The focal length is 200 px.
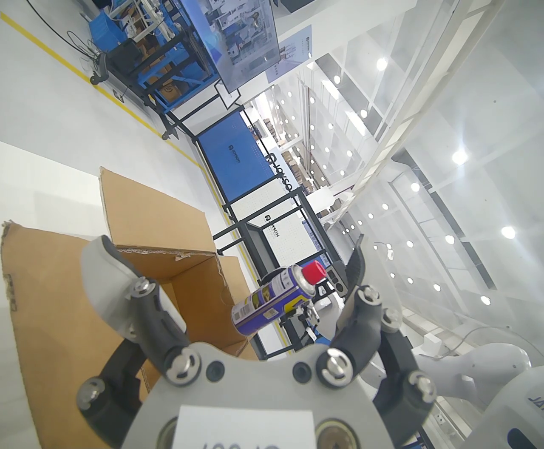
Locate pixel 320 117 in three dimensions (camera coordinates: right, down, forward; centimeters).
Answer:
(157.9, -288.2, 524.9)

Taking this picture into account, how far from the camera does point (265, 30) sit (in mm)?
2121

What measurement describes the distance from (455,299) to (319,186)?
446.0 centimetres

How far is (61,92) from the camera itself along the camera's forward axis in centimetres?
130.5

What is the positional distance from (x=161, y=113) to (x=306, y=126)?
12.892ft

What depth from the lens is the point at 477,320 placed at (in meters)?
4.351

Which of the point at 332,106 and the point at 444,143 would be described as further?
the point at 332,106

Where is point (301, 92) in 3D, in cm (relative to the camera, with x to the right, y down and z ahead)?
(100.7, -327.2, 482.6)

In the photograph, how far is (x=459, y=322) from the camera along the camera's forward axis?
477.7cm

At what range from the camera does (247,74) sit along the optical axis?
8.228 ft

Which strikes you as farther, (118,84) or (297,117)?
(297,117)

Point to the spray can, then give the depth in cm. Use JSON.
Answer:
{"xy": [278, 299], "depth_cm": 34.1}

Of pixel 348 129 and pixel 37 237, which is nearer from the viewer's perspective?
pixel 37 237

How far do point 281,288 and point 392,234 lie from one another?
6.668 m

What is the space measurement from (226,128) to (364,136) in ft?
11.290

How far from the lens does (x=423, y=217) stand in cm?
484.0

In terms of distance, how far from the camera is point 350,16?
288.8 cm

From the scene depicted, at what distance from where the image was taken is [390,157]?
490.8cm

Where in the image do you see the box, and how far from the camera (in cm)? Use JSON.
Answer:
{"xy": [58, 305], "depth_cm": 15.6}
